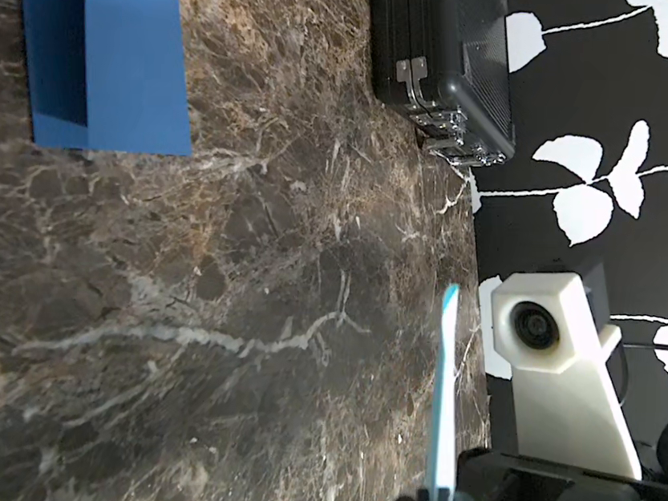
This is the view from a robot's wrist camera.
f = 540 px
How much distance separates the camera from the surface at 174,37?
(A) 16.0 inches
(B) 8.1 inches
(B) 8.1 inches

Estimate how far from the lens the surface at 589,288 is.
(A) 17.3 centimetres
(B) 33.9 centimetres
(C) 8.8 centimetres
(A) 17.3 centimetres

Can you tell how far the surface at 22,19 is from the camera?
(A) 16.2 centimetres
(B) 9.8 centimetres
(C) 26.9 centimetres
(A) 16.2 centimetres

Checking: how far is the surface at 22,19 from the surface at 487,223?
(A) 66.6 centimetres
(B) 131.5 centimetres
(A) 66.6 centimetres

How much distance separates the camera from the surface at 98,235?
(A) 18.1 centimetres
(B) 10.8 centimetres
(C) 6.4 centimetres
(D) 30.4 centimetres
(A) 18.1 centimetres

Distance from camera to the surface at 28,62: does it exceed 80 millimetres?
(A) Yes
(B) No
(A) Yes

